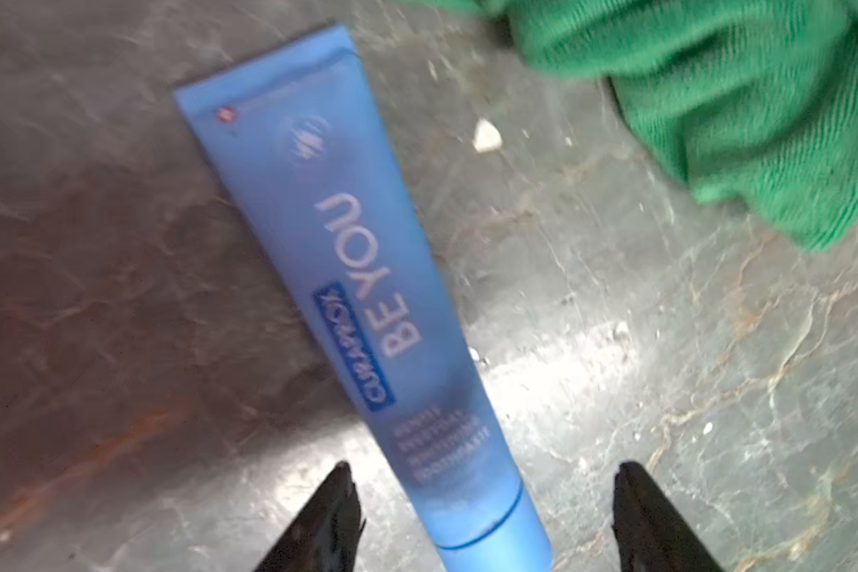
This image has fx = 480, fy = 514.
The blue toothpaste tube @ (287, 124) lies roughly 9.2 centimetres from the fingertips.
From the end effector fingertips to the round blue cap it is 4.3 centimetres.
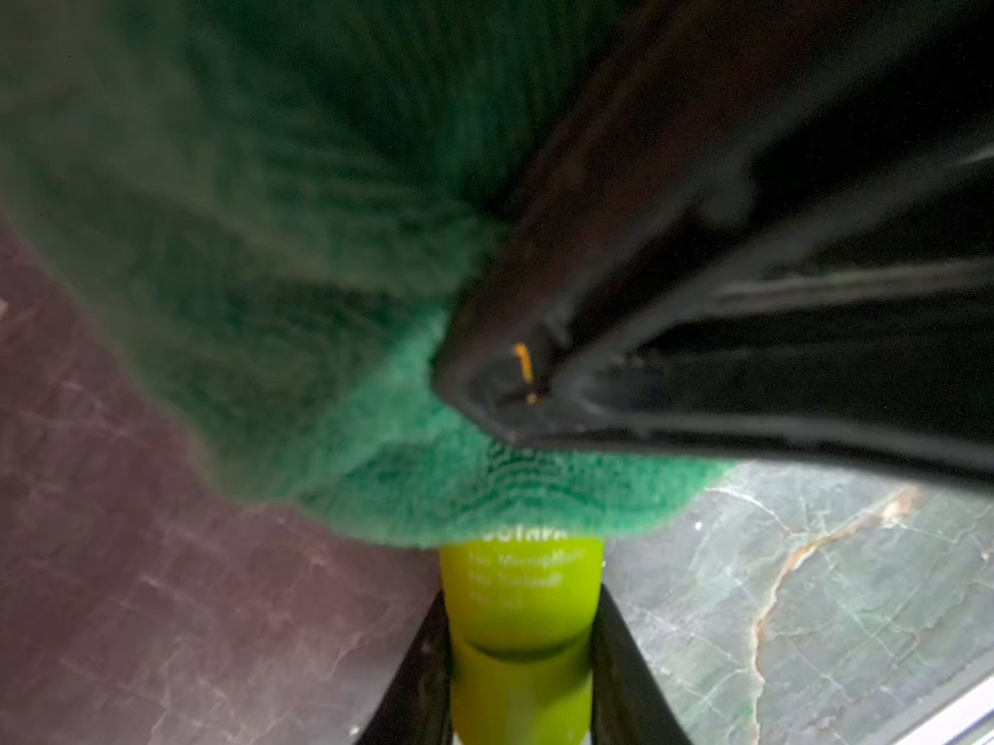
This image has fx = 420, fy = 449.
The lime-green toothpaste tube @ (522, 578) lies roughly 3.1 centimetres from the fingertips.
